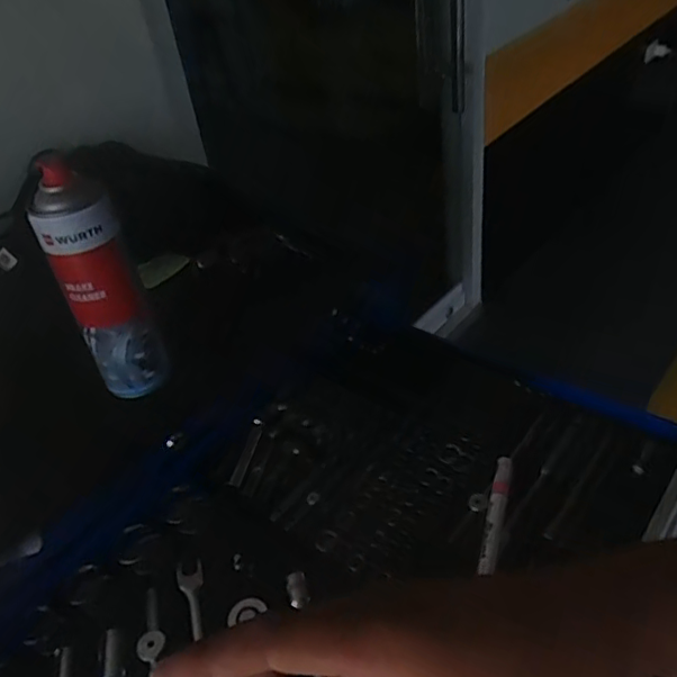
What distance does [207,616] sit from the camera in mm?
514

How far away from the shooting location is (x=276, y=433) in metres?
0.660

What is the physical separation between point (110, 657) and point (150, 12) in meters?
0.863

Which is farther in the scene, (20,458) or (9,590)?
(20,458)

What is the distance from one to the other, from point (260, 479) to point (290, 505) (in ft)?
0.151

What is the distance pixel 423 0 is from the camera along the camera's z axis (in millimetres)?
1729

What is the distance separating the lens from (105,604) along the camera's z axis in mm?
532

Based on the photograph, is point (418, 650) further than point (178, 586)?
No

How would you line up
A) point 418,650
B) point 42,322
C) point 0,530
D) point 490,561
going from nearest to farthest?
point 418,650
point 490,561
point 0,530
point 42,322

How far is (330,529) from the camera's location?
56.1 centimetres

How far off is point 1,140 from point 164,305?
448 mm

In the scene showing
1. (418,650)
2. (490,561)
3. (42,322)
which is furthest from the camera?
(42,322)

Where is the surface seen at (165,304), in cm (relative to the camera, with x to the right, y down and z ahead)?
(-19.3, -3.8, 71.8)

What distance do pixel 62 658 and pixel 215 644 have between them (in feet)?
1.109

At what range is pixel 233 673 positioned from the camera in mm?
236

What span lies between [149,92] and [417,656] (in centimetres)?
97.2

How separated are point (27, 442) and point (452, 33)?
1.597 meters

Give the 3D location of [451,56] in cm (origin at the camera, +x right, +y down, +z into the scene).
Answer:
(30.7, -76.6, 174.8)

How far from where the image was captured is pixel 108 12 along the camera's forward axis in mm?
921

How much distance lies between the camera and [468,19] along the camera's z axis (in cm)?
177.3

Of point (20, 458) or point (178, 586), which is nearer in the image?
point (178, 586)

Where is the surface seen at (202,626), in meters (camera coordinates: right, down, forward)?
(-0.107, 0.228, 0.508)

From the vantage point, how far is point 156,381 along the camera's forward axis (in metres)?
0.611
